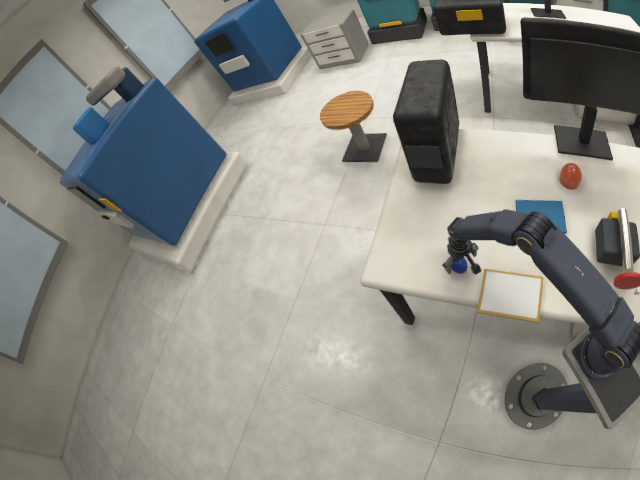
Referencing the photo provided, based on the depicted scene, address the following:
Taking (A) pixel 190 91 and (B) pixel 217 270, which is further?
(A) pixel 190 91

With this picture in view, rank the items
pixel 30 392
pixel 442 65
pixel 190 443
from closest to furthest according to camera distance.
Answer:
pixel 442 65 → pixel 190 443 → pixel 30 392

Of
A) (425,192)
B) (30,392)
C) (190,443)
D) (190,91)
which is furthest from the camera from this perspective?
(190,91)

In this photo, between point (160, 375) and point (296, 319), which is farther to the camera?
point (160, 375)

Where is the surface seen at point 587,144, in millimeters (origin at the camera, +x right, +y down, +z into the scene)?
(1171, -418, 934)

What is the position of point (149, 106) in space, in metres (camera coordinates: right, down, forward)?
(-1.485, -1.163, 2.211)

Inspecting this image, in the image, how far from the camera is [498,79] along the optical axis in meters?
2.312

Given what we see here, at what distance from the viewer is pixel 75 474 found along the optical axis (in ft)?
7.101

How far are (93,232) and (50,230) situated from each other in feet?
1.895

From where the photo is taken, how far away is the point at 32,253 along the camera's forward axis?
2277mm

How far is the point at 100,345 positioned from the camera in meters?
2.979

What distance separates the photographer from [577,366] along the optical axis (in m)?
0.505

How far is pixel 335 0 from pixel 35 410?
7.505 m

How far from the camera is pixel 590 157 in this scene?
92.0 centimetres

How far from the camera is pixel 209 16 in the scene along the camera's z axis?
12.450 feet

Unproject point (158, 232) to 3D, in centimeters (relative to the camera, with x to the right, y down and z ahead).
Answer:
(-145.9, -6.8, 250.8)

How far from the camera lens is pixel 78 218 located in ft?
9.291

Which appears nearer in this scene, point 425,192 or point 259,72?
point 425,192

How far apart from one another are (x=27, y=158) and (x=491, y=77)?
16.069 feet

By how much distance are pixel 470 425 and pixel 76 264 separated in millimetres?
4088

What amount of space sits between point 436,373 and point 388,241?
88.2cm

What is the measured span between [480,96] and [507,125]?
1.511 feet

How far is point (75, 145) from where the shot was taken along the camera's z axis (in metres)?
2.568
